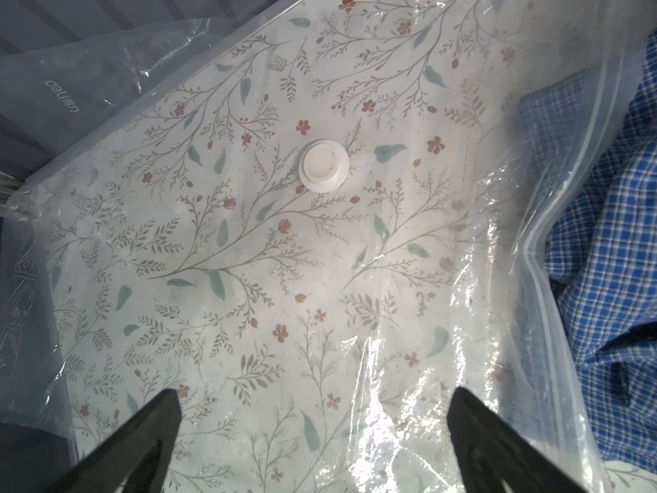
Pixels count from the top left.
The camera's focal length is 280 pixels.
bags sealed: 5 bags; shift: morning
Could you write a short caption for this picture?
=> A gripper hovers over a clear plastic bag with a floral print, with blue checked cloth beside it.
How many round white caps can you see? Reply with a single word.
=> One
Tell me how far into the scene point [443, 458] sits, measured from the camera. Round it.
=> 9 inches.
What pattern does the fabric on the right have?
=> Blue and white checks
Say the depth of the vacuum bag near [217, 255]. Round it.
=> 12 inches.
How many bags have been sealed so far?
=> So far, 5 bags have been sealed.
How far apart, point to point, are point [443, 458] and the vacuum bag near [217, 255]? Round it.
=> 11 inches.
